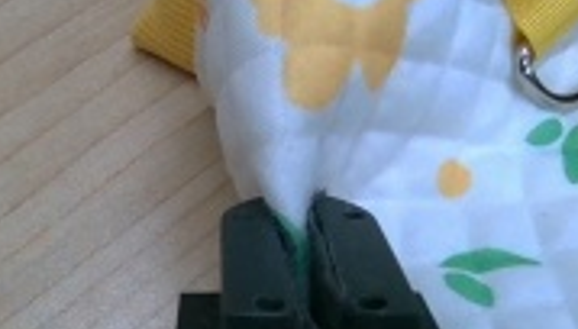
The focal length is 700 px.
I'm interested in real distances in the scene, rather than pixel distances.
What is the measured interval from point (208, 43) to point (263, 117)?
1.5 cm

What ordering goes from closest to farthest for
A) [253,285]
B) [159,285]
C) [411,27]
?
[253,285], [411,27], [159,285]

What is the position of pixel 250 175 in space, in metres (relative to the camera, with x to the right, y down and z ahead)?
(-0.005, 0.002, 0.093)

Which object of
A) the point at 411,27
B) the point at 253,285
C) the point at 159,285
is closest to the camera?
the point at 253,285

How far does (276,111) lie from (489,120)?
1.45 inches

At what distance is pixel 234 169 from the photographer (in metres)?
0.098

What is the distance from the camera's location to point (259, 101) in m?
0.089

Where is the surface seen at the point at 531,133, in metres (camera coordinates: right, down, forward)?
(0.036, -0.004, 0.109)

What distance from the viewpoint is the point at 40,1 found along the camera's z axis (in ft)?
0.492

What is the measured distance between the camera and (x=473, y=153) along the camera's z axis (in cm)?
10.6

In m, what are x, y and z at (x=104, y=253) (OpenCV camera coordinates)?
(-0.034, 0.016, 0.126)

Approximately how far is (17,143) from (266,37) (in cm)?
6.7

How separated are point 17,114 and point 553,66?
97mm

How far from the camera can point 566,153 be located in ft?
0.353

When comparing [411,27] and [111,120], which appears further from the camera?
[111,120]

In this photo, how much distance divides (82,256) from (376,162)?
5.7 cm

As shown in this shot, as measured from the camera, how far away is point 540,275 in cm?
9.2

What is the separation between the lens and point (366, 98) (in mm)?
97

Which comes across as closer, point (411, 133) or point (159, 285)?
point (411, 133)

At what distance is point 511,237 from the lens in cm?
9.7

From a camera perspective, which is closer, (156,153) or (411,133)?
(411,133)

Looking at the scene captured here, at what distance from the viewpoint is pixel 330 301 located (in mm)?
78

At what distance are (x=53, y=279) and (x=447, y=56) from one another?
7.5 centimetres
